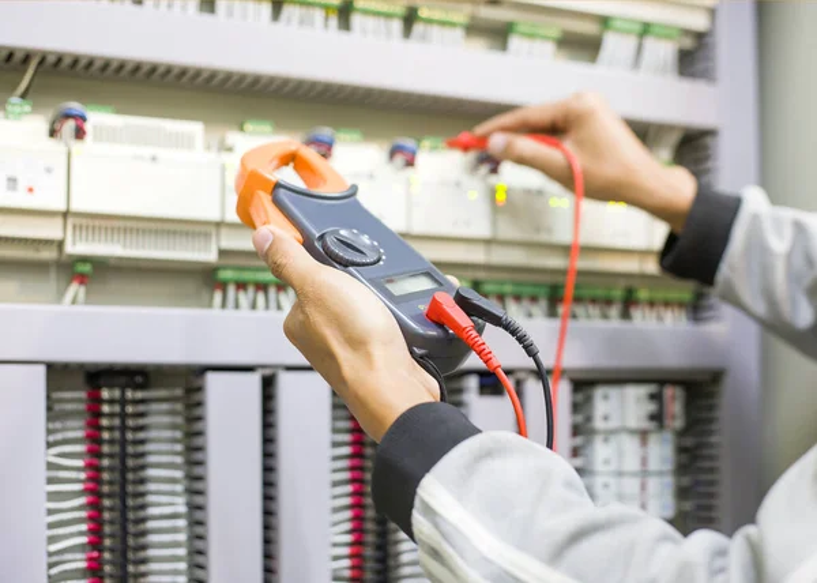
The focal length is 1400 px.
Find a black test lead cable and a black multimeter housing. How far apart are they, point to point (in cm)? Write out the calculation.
Black test lead cable: at (518, 334), depth ≈ 96.9 cm
Black multimeter housing: at (376, 264), depth ≈ 99.9 cm
Difference in the image plane ≈ 11.0 cm
Depth difference = 99.9 − 96.9 = 3.0 cm
Distance = √(difference in the image plane² + depth difference²) = √(11.0² + 3.0²) = 11.4 cm
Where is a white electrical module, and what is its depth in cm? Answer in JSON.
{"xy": [143, 190], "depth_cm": 110.5}
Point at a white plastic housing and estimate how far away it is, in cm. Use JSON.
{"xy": [145, 183], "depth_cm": 110.6}
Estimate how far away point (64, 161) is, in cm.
108.2
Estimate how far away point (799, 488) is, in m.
0.879
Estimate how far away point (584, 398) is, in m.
1.304
